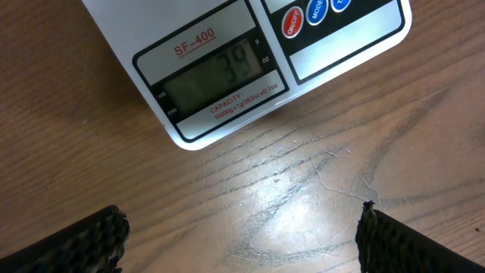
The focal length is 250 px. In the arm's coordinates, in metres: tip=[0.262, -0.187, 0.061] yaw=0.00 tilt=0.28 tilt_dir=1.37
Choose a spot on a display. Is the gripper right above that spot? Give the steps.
Display: at (202, 84)
Going straight down, the gripper lands at: (236, 166)
Offset right in the picture ≈ -0.020 m
Offset up in the picture ≈ 0.054 m
Picture right, in the arm's axes = (cos(yaw), sin(yaw)) = (cos(0.00), sin(0.00)) = (1.000, 0.000)
Picture up, in the arm's axes = (-sin(yaw), cos(yaw)) = (0.000, 1.000)
Move = offset right · picture right + offset up · picture up = -0.020 · (1.000, 0.000) + 0.054 · (0.000, 1.000) = (-0.020, 0.054) m
Goal = tip + move = (0.262, -0.187) + (-0.020, 0.054) = (0.242, -0.133) m
Length of the move = √((-0.020)² + 0.054²) = 0.058 m
Lined up (within 0.02 m)? 0.058 ≥ 0.02, so no
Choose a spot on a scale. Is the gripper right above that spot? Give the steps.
Scale: at (221, 58)
Going straight down, the gripper lands at: (236, 166)
Offset right in the picture ≈ -0.009 m
Offset up in the picture ≈ 0.068 m
Picture right, in the arm's axes = (cos(yaw), sin(yaw)) = (cos(0.00), sin(0.00)) = (1.000, 0.000)
Picture up, in the arm's axes = (-sin(yaw), cos(yaw)) = (0.000, 1.000)
Move = offset right · picture right + offset up · picture up = -0.009 · (1.000, 0.000) + 0.068 · (0.000, 1.000) = (-0.009, 0.068) m
Goal = tip + move = (0.262, -0.187) + (-0.009, 0.068) = (0.253, -0.119) m
Length of the move = √((-0.009)² + 0.068²) = 0.069 m
Lined up (within 0.02 m)? 0.069 ≥ 0.02, so no
